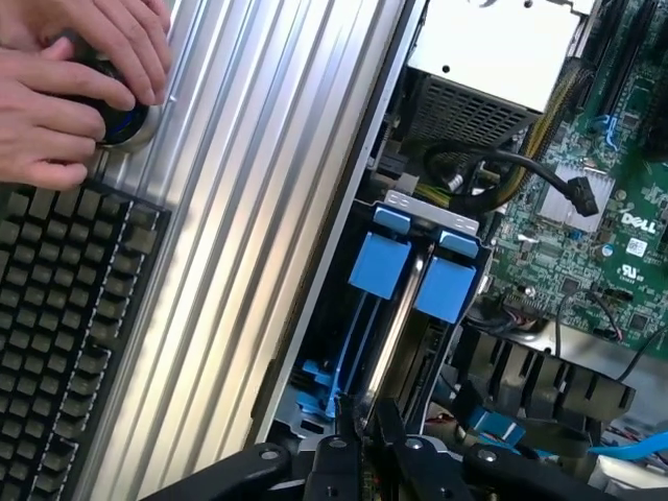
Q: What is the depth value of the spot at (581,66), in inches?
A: 9.3 inches, roughly.
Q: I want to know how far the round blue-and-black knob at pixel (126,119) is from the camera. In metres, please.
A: It's roughly 0.331 metres from the lens.
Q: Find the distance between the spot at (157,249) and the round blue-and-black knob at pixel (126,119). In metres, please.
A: Somewhere around 0.109 metres.
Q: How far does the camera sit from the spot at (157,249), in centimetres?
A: Looks like 35.0 centimetres.
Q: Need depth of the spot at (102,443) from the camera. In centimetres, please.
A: Somewhere near 36.9 centimetres.
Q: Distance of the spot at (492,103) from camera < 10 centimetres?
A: no
